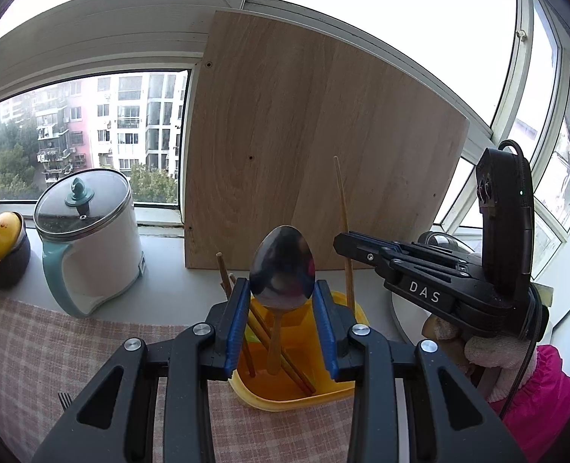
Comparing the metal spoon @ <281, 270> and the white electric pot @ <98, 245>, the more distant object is the white electric pot.
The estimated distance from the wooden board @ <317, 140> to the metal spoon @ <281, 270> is 267 millimetres.
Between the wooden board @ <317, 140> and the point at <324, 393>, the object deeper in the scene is the wooden board @ <317, 140>.
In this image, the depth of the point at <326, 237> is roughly 425 millimetres.
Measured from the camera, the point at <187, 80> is 299 millimetres away.
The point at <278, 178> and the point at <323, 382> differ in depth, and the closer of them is the point at <323, 382>.
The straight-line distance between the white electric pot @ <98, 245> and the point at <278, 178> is 271 millimetres.
